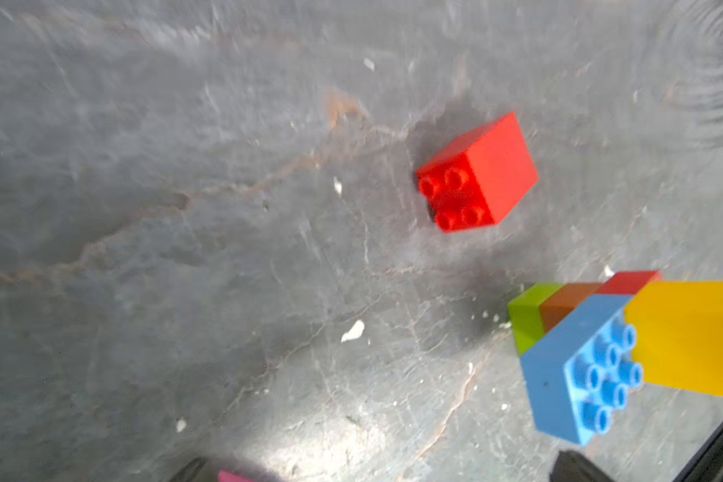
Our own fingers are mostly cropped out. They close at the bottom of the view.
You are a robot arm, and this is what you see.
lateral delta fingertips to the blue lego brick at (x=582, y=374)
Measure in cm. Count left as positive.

-7.1

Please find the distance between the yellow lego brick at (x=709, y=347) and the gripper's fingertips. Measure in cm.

13.0

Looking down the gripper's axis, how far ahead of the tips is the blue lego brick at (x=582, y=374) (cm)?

3.8

